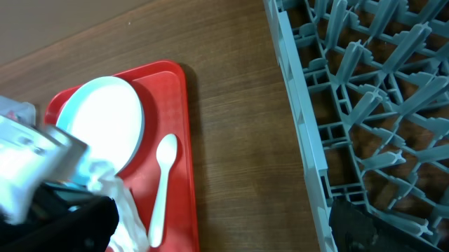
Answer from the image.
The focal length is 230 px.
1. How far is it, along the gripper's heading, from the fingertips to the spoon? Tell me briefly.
8.6 inches.
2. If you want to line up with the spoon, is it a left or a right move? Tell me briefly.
For the spoon, it's left.
